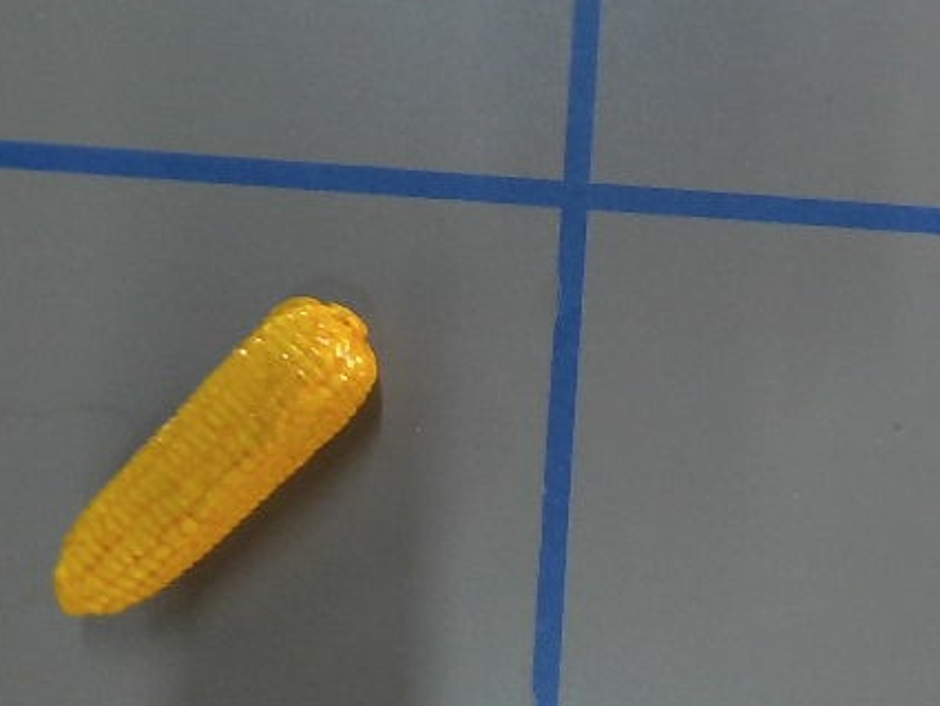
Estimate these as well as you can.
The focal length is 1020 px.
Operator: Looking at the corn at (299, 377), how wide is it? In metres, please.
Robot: 0.041m
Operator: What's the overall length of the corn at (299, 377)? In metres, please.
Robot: 0.136m
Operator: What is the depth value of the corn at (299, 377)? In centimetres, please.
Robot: 33.0cm
